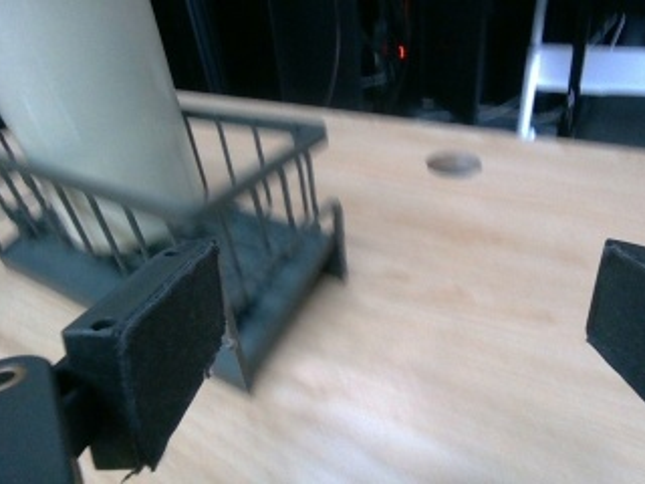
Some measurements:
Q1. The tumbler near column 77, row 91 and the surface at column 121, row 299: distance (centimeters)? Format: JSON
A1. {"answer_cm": 17.4}

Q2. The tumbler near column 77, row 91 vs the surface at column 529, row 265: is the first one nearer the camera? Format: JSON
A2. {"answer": true}

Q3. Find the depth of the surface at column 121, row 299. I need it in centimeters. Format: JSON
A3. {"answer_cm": 7.0}

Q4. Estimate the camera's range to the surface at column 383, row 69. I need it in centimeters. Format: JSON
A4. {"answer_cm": 193.7}

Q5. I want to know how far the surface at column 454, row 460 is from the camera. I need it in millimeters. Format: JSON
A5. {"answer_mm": 177}

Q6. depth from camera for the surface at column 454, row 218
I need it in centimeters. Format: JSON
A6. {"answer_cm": 32.0}

